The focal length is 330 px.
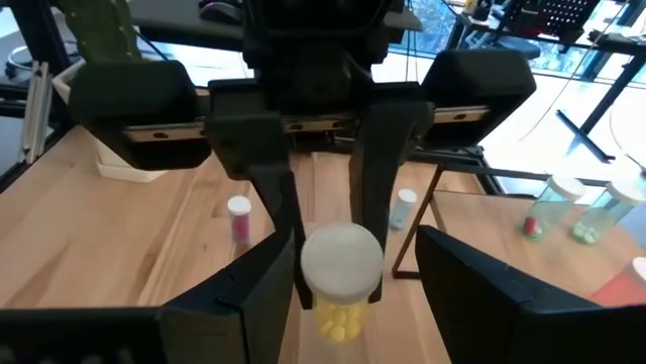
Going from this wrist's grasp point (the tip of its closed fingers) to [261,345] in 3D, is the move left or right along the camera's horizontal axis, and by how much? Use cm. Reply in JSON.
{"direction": "left", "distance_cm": 2.5}

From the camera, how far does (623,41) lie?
214.4 cm

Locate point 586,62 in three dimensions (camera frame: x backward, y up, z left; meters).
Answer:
(-3.302, 1.221, -2.625)

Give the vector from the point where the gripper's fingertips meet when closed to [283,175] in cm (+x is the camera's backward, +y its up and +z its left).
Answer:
(-2.7, 2.1, 3.0)

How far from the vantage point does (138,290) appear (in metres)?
0.358

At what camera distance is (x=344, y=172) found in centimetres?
57.2

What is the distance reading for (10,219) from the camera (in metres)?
0.400

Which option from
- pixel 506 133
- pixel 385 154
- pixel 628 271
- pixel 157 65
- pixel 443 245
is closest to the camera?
pixel 443 245

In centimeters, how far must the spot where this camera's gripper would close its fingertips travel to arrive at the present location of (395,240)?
37.5

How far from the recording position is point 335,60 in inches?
5.37

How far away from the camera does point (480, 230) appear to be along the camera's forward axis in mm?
298

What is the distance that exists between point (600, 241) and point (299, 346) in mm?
314

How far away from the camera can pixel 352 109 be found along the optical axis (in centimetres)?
15.1

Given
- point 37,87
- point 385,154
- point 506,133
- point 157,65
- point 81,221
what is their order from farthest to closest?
point 506,133, point 37,87, point 81,221, point 385,154, point 157,65

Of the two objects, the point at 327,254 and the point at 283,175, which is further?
the point at 283,175

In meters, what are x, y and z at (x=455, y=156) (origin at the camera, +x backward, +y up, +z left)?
(-0.633, 0.050, -0.245)

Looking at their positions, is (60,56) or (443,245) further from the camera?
(60,56)

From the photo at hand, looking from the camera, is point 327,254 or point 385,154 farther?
point 385,154

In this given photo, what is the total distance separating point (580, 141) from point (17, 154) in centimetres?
345.5

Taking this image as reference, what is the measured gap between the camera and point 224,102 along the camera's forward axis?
5.19 inches

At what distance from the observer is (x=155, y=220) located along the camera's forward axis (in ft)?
1.418

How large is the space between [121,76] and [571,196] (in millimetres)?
315

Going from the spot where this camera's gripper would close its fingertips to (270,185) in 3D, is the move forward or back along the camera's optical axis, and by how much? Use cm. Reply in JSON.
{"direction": "forward", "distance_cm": 2.5}

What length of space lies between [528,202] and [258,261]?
1.124 ft

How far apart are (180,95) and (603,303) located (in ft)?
0.965

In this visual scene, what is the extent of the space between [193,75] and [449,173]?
609 mm

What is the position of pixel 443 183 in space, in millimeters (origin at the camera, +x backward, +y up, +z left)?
(-590, -2, -206)
